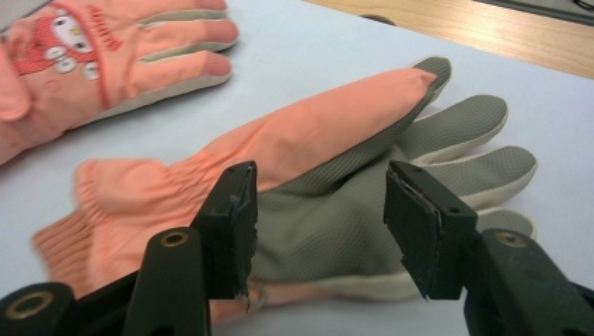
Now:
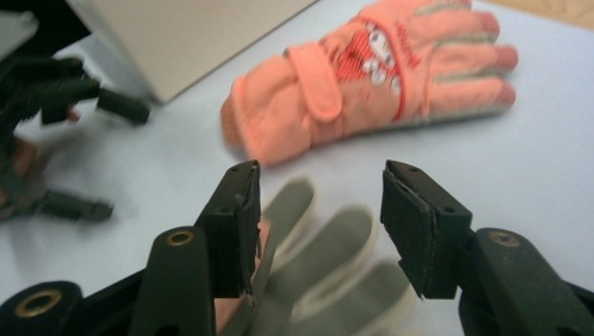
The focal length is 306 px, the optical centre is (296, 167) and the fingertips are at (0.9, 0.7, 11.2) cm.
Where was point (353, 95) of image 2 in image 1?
[41, 88]
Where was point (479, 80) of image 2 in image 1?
[184, 55]
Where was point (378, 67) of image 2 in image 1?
[64, 55]
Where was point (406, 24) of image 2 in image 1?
[104, 6]
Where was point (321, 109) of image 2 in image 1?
[3, 109]
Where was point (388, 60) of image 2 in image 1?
[81, 47]
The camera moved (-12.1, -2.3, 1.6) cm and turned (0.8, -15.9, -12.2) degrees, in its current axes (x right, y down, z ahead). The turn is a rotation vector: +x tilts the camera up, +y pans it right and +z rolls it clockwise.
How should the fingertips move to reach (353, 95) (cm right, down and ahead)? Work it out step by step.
Same point in image 1: (41, 88)
Lens distortion: small
With the camera's turn undone = (41, 88) rotated by (-0.8, 15.9, 12.2) degrees = (178, 68)
Parallax in x = 178 - 353 = -175 px
Pixels from centre = 178 - 296 = -118 px
Depth = (focal length · move right - pixels from centre · move ahead) / parallax = (306 · (-12.1) - (-118) · 1.6) / (-175) = (-3702.6 - (-188.8)) / (-175) = -3513.8 / (-175) = 20.1 cm
Right of the camera = (x - centre x) · depth / focal length = (353 - 296) · 20.1 / 306 = 3.7 cm
Down from the camera = (y - centre y) · depth / focal length = (95 - 167) · 20.1 / 306 = -4.7 cm
From the fingertips = (right, down, depth) - fingertips = (3.7, -4.7, 20.1) - (0.9, 0.7, 11.2) = (2.8, -5.4, 8.9) cm
Would closing now pinch that exact spot? no
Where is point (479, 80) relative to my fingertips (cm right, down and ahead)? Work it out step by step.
Same point in image 1: (184, 55)
Lens distortion: small
With the camera's turn undone = (184, 55) rotated by (-0.8, 15.9, 12.2) degrees = (297, 54)
Parallax in x = 297 - 479 = -182 px
Pixels from centre = 297 - 296 = 1 px
Depth = (focal length · move right - pixels from centre · move ahead) / parallax = (306 · (-12.1) - 1 · 1.6) / (-182) = (-3702.6 - 1.6) / (-182) = -3704.2 / (-182) = 20.4 cm
Right of the camera ≈ 12.4 cm
Down from the camera ≈ -5.9 cm
From the fingertips = (right, down, depth) - fingertips = (12.4, -5.9, 20.4) - (0.9, 0.7, 11.2) = (11.5, -6.6, 9.2) cm
Would closing now pinch that exact spot? no
